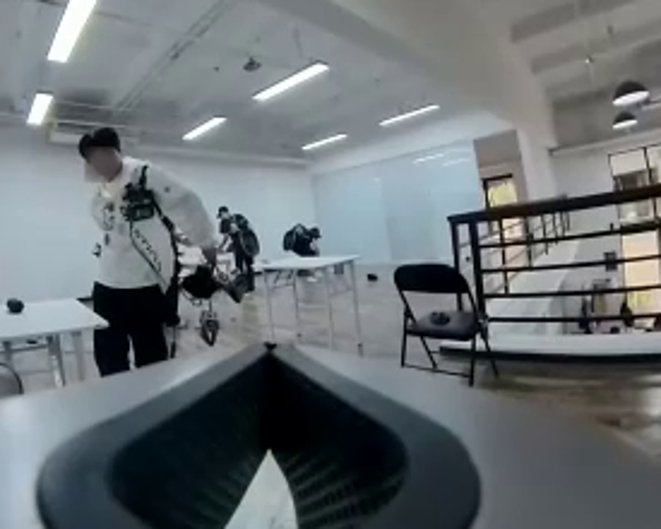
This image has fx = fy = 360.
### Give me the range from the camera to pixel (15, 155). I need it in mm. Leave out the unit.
4068

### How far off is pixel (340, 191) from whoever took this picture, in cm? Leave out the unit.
599.3

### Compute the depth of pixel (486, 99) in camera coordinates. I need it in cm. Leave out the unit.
345.4

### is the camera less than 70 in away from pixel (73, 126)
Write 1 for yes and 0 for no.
0

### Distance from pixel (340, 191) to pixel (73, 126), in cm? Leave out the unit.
448.3

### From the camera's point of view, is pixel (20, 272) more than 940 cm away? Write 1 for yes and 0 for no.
0

